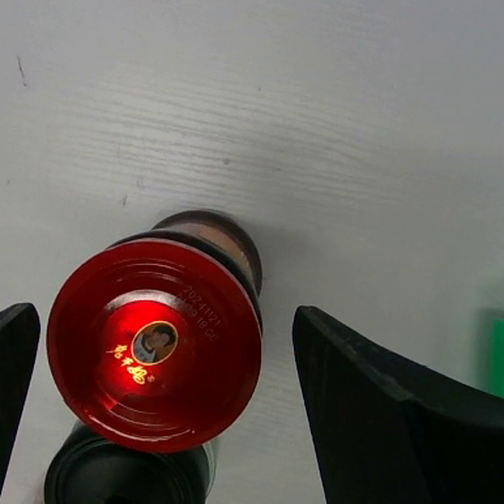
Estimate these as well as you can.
The true width of the red cap located at (153, 344) is 63 millimeters.
Between the black-capped bottle located at (126, 498) and the red cap located at (153, 344), the one that comes first in depth is the red cap.
The 3D distance between the black-capped bottle located at (126, 498) and the red cap located at (153, 344) comes to 74 millimeters.
